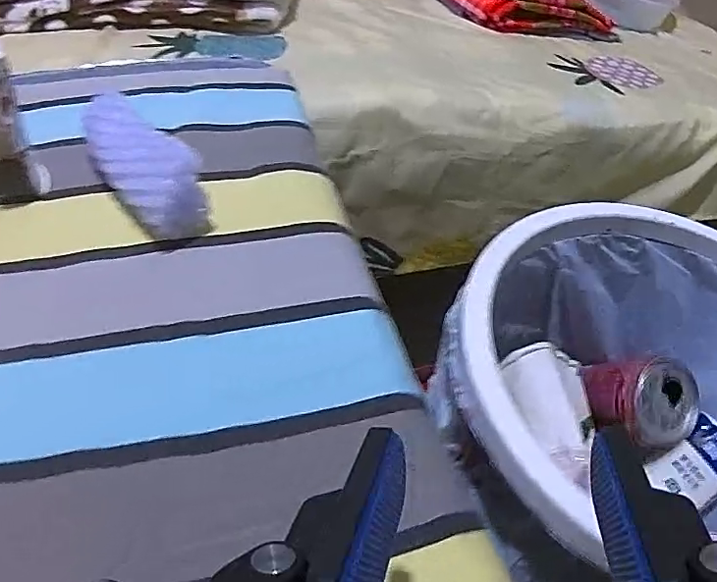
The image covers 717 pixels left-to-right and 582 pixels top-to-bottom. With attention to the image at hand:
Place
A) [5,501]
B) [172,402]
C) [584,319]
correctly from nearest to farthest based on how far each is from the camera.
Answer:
[5,501] → [172,402] → [584,319]

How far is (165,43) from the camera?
0.60m

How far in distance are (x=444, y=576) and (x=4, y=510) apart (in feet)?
0.48

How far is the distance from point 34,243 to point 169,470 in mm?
137

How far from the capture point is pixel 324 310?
24.8 centimetres

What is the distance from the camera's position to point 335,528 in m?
0.09

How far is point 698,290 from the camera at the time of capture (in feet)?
1.09

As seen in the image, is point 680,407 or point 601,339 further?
point 601,339

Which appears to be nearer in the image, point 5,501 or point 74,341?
point 5,501

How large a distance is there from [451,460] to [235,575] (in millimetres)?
141

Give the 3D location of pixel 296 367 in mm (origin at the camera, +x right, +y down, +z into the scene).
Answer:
(-24, 28, 224)

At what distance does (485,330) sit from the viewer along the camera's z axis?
24.0 cm

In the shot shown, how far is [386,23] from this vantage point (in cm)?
71.2

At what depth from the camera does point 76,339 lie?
220mm

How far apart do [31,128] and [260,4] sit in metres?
0.41

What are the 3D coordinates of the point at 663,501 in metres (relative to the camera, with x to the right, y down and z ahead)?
(0.047, 0.034, 0.083)

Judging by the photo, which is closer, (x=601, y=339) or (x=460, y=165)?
(x=601, y=339)

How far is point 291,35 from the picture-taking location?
0.65m

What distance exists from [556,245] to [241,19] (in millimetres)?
496

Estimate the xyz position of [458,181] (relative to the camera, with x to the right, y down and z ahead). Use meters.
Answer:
(0.099, -0.111, 0.601)

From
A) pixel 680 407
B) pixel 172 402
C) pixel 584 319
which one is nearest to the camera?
pixel 172 402

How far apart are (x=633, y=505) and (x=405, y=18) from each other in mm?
763

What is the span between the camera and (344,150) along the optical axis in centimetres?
55.4
